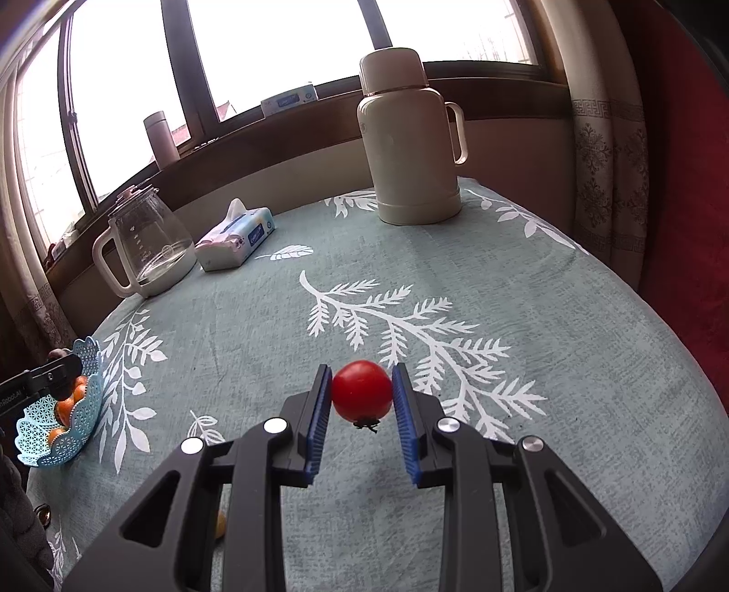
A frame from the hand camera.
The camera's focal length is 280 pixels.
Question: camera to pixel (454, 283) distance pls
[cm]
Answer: 23.9 centimeters

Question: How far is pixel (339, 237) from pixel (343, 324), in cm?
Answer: 17.3 centimeters

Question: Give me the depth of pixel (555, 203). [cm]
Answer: 66.4 centimeters

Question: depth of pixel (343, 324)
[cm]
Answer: 23.2 centimeters

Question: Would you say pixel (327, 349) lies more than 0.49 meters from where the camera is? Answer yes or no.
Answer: no

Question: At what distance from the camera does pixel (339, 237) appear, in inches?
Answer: 14.5 inches

